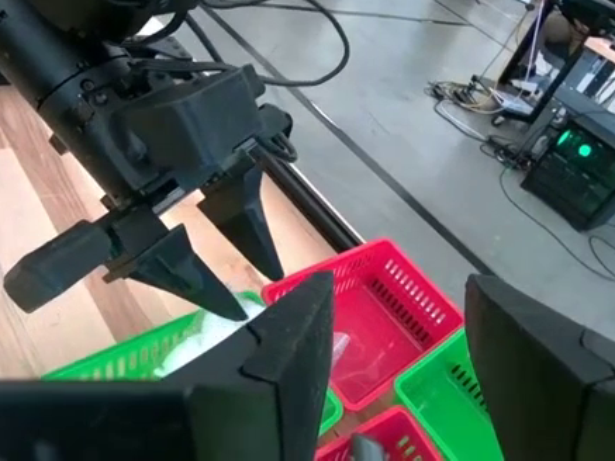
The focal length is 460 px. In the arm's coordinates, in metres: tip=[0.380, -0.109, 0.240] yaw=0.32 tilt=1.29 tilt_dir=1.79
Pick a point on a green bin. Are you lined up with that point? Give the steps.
Green bin: at (435, 388)
Spot straight below the gripper: below the image
Error right in the image ~ 0.155 m
Error up in the image ~ 0.149 m
Image right, in the arm's axes = (cos(yaw), sin(yaw)) = (cos(0.32), sin(0.32)) = (0.949, 0.315)
Image up, in the arm's axes = (-sin(yaw), cos(yaw)) = (-0.315, 0.949)
Move = error right * image right + error up * image up = 0.155 * (0.949, 0.315) + 0.149 * (-0.315, 0.949) = (0.100, 0.190) m
Target = tip + move = (0.380, -0.109) + (0.100, 0.190) = (0.480, 0.081) m
Length of the move = sqrt(0.100**2 + 0.190**2) = 0.215 m
Lined up (within 0.02 m)? 0.215 >= 0.02, so no
